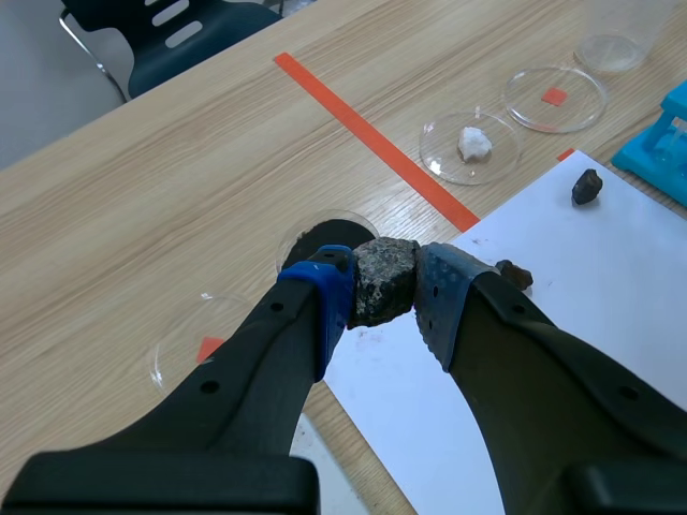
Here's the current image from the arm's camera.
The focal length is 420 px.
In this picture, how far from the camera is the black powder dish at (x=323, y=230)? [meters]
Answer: 0.357 meters
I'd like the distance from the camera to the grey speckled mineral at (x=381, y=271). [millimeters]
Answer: 138 millimeters
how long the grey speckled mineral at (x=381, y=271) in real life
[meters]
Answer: 0.029 meters
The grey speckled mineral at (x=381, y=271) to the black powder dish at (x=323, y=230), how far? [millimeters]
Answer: 224 millimeters
